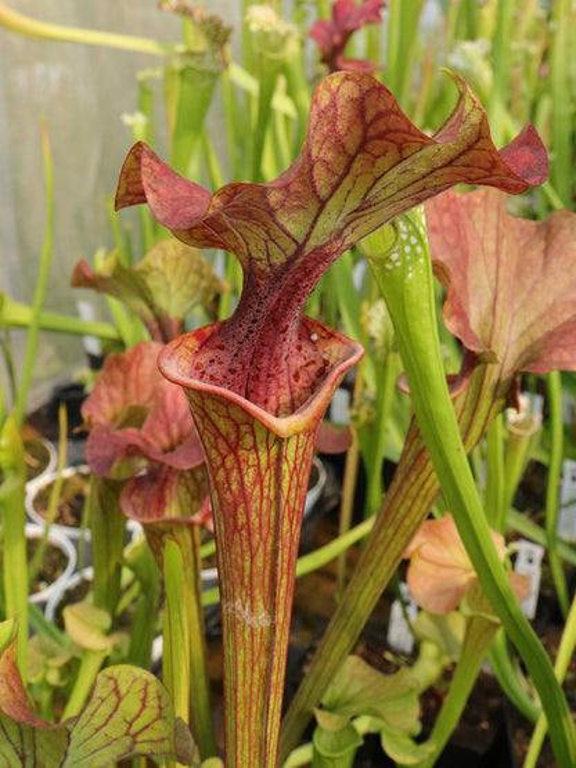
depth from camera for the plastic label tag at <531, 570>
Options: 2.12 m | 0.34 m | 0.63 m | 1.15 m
0.63 m

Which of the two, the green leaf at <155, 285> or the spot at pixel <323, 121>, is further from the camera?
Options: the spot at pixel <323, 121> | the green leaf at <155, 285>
the green leaf at <155, 285>

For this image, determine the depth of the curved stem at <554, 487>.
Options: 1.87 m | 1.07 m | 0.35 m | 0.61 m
0.61 m

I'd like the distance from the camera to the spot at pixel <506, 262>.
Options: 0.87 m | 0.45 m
0.45 m

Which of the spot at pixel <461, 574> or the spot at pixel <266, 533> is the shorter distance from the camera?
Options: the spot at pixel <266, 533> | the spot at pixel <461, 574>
the spot at pixel <266, 533>

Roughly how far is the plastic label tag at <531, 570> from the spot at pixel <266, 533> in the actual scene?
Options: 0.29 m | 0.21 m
0.29 m

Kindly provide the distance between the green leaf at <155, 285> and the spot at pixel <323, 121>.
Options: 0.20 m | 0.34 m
0.20 m

